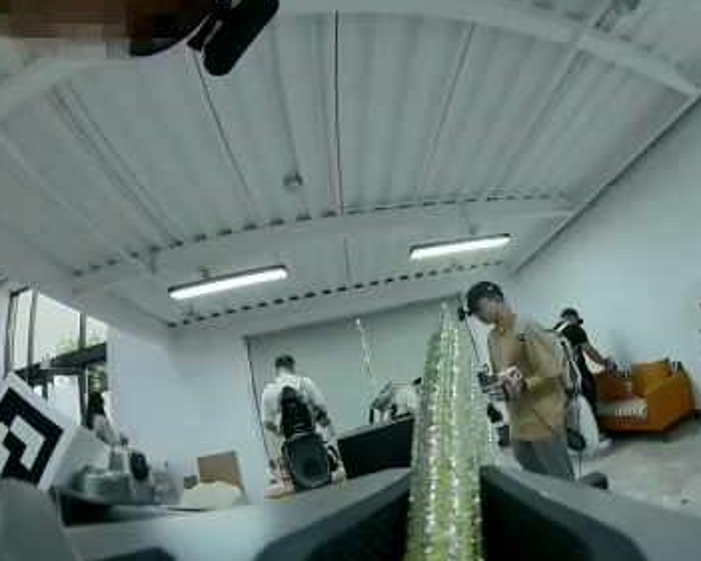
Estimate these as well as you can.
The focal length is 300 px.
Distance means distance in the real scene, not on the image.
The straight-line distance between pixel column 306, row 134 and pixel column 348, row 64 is 0.59 m.
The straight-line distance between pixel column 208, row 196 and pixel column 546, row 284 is 4.41 m.
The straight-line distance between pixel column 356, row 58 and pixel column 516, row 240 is 3.60 m.
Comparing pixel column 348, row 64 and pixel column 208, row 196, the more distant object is pixel column 208, row 196.
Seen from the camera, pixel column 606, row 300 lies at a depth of 2.73 m.
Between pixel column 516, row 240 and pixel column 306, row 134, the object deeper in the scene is pixel column 516, row 240.
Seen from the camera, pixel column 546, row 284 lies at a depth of 3.92 m.
